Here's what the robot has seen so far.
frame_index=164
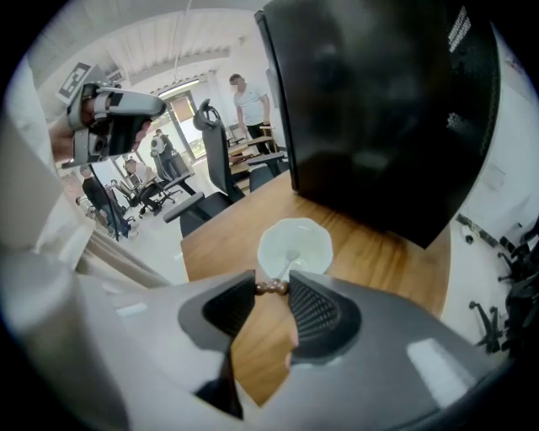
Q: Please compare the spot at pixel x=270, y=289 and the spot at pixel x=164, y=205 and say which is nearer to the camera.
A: The spot at pixel x=270, y=289.
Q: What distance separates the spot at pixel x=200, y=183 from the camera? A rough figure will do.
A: About 2.8 meters.
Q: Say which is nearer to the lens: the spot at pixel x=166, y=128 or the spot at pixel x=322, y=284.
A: The spot at pixel x=322, y=284.
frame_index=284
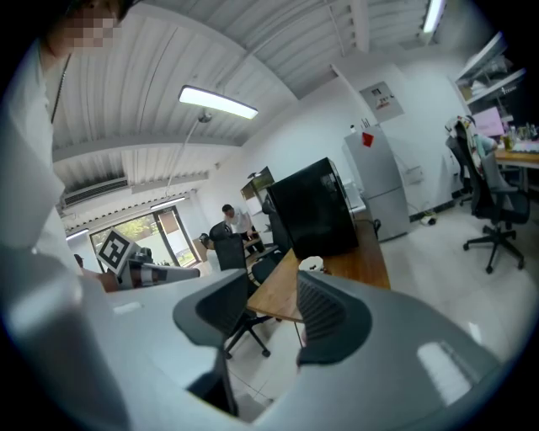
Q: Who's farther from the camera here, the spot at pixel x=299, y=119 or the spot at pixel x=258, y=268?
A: The spot at pixel x=299, y=119.
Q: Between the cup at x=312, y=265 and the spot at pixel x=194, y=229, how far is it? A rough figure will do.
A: About 5.2 meters.
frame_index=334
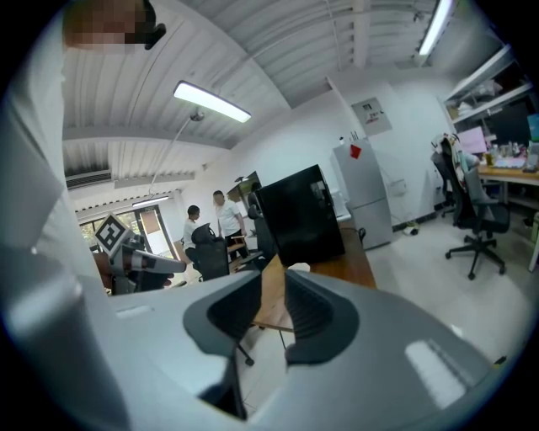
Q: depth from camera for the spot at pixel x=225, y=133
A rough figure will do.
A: About 2.5 meters.
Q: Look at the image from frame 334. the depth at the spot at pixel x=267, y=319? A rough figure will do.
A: About 0.4 meters.
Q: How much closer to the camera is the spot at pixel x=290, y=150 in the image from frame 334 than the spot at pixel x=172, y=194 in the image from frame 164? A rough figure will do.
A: 0.4 meters.
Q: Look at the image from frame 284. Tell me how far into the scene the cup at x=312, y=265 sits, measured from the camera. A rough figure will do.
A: About 0.5 meters.
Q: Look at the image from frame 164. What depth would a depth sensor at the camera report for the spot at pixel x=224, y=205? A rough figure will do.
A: About 0.9 meters.
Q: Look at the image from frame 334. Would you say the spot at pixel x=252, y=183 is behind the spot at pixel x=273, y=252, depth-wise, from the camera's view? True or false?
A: True.
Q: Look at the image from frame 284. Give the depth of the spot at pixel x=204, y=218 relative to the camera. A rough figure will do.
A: About 4.9 meters.
